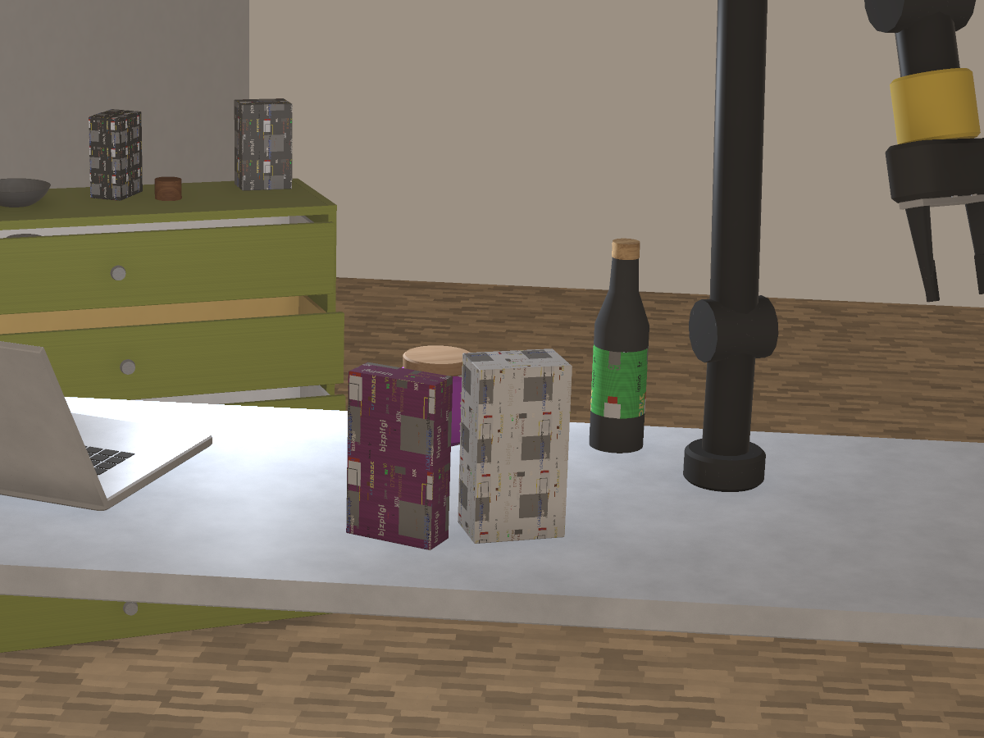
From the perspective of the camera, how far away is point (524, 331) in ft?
20.405

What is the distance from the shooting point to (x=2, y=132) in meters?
6.102

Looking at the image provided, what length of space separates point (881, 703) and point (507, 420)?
2.021 metres

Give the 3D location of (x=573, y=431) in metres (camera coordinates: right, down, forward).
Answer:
(0.092, 0.071, 2.406)

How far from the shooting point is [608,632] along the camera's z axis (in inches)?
162.04

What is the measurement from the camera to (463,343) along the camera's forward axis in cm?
607.9

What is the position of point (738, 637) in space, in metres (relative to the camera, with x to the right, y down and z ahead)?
(0.475, 0.518, 4.113)

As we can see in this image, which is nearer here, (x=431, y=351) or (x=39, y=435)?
(x=39, y=435)

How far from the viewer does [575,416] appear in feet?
17.847

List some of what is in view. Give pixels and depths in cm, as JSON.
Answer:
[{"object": "box", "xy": [514, 445], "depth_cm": 203.9}]

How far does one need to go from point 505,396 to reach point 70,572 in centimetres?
43.6

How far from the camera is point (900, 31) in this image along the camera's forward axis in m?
1.813

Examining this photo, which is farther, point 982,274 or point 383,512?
point 383,512

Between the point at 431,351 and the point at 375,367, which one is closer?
the point at 375,367

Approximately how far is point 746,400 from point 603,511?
0.198m

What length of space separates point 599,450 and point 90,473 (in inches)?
22.72

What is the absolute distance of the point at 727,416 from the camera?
2.217 metres

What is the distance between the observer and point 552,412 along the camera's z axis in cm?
204.1
